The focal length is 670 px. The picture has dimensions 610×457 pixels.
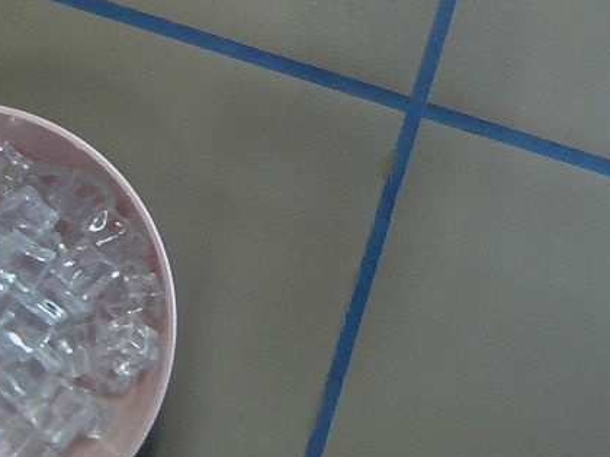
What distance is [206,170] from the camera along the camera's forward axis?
1.327ft

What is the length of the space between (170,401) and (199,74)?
0.196 m

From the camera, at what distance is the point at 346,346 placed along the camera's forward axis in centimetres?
40.8

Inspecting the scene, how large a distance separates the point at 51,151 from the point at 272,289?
14.9 cm

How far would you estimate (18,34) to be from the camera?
1.312ft

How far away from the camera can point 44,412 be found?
344 millimetres

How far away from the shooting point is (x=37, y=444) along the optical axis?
343 mm

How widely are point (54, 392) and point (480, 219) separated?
10.17 inches

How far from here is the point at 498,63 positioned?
0.413 meters

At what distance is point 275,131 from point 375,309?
12.4cm

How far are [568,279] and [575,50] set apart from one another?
5.66 inches

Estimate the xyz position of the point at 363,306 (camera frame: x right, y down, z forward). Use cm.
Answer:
(3.5, 4.7, 40.9)

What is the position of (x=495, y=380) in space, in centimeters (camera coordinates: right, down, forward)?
(11.5, 9.2, 41.2)

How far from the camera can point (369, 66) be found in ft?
1.344

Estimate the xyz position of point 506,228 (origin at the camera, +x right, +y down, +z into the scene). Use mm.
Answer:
(123, 0, 413)

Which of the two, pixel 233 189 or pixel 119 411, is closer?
pixel 119 411

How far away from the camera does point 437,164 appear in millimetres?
411

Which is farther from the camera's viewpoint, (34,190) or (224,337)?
(224,337)

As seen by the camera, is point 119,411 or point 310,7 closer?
point 119,411

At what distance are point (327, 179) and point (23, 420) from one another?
0.209 m

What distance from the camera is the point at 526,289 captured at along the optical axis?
413 mm
